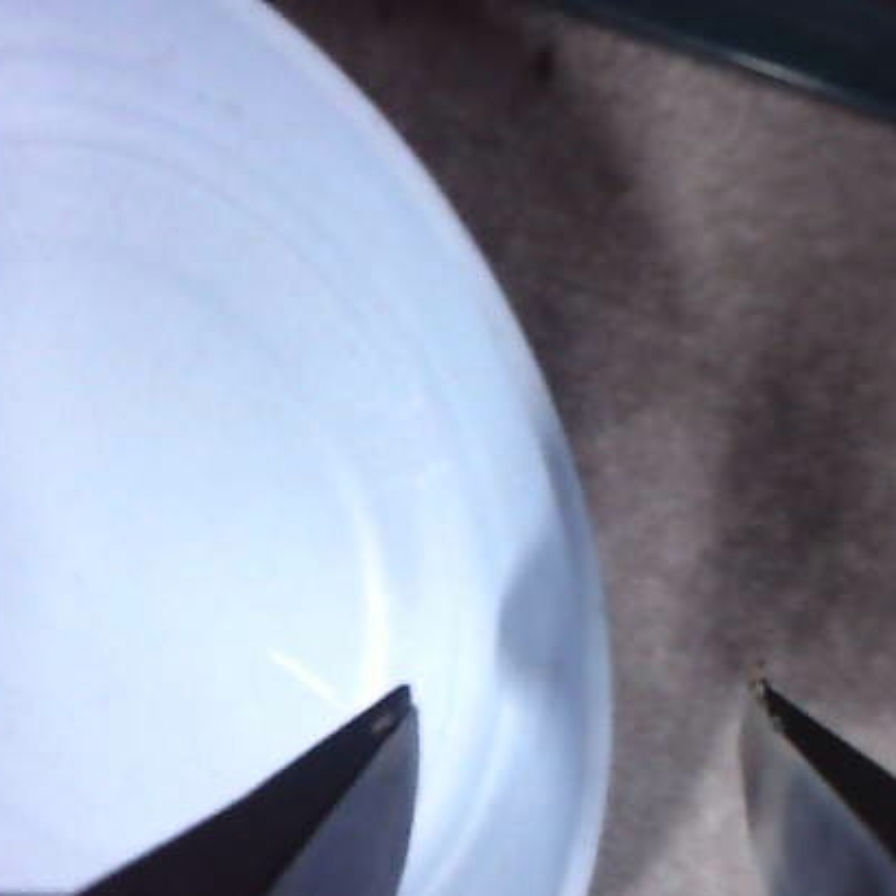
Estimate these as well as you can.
What's the planar correction from the current tool axis to the light blue plate at pixel [130, 435] (metres)?
0.073 to the left, then 0.028 up

In the direction the gripper is pointing, how far off is the light blue plate at pixel [130, 435] (metres)? Digits only.
0.039

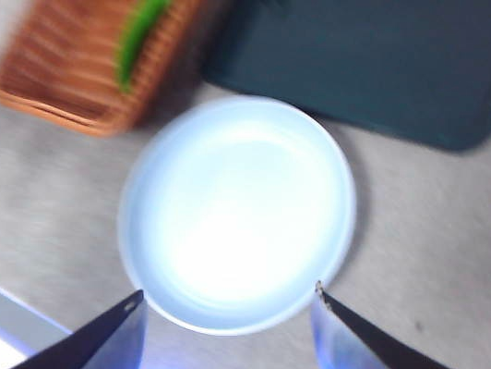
What's the planar correction from the current tool axis to the basket at pixel [85, 73] (metres)?
0.159 to the left, then 0.057 up

In the direction the gripper is pointing, how far off is the blue plate at pixel [235, 213] (metres)? Digits only.
0.226

